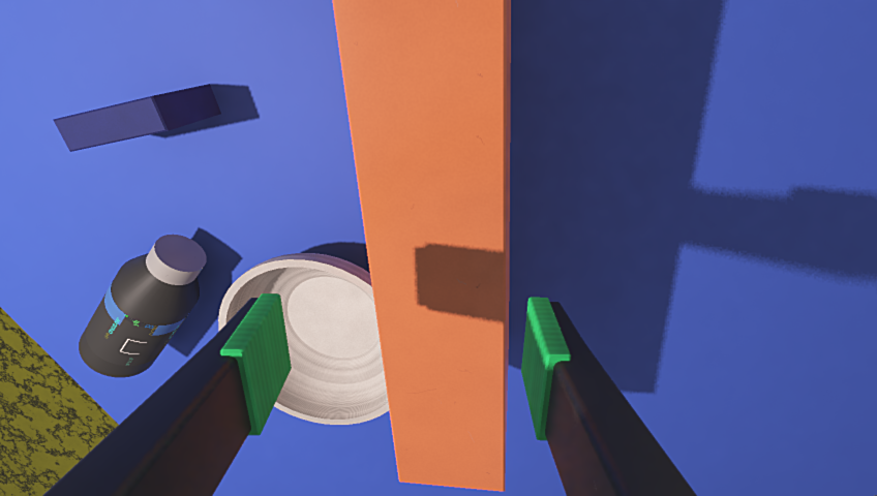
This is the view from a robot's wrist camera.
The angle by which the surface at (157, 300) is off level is 37°.
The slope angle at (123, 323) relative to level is 2°.
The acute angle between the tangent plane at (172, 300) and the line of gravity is 36°.
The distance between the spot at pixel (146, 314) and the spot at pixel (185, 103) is 5.1 in.
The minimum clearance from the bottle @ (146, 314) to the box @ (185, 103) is 2.4 in.
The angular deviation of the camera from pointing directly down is 27°.
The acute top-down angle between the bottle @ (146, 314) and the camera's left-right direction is 49°.
